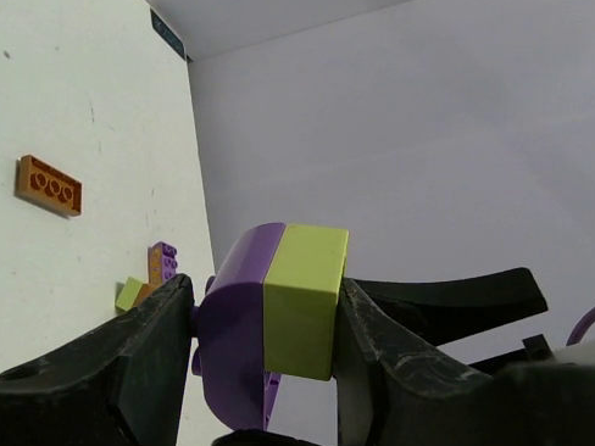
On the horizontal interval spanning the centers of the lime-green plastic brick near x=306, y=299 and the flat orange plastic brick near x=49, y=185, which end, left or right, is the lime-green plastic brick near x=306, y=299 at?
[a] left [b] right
[b]
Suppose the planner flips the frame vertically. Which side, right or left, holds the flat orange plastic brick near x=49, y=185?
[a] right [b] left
[b]
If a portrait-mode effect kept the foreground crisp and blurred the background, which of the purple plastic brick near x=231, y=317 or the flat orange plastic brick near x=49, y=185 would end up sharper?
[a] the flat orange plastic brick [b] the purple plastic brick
[b]
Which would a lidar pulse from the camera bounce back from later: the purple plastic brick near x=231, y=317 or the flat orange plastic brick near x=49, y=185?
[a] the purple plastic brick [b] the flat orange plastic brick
[b]
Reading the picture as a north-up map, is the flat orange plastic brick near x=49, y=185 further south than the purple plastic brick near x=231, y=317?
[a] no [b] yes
[a]
